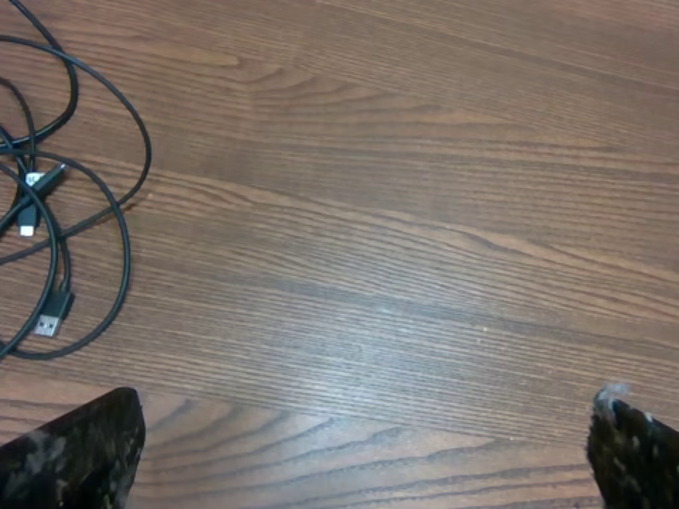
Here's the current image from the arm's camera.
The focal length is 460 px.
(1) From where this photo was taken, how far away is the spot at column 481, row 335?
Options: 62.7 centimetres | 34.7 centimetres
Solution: 34.7 centimetres
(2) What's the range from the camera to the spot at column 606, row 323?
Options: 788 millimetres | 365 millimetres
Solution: 365 millimetres
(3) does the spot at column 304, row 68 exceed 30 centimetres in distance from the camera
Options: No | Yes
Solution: Yes
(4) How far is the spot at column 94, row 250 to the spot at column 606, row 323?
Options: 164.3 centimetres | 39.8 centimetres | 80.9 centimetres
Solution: 39.8 centimetres
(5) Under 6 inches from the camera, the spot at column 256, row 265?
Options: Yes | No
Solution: No
